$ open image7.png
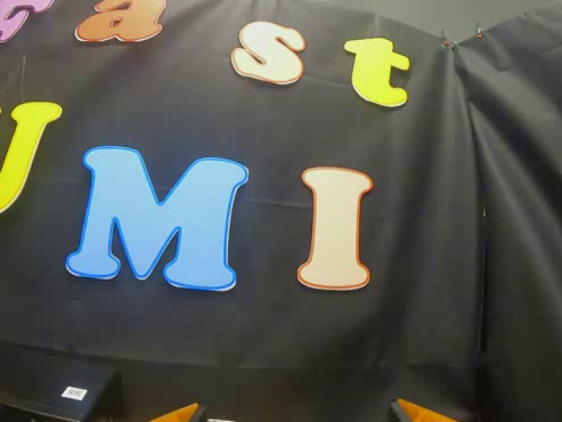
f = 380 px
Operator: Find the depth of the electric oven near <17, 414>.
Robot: 338 mm
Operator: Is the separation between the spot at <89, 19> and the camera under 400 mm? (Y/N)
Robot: N
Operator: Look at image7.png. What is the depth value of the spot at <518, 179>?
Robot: 800 mm
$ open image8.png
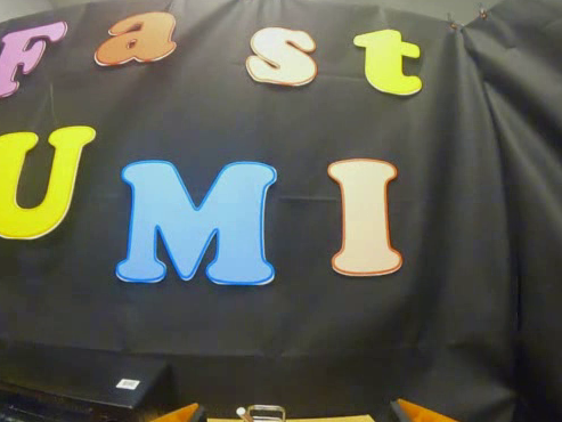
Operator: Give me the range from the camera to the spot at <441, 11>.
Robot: 1236 mm
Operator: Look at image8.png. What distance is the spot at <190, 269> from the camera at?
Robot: 839 mm
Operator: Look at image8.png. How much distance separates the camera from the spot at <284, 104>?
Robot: 984 mm
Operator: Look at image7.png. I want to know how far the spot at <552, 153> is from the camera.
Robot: 723 mm
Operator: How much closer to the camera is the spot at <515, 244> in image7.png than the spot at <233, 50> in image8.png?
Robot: 268 mm
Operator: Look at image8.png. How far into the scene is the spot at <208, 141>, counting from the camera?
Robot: 930 mm
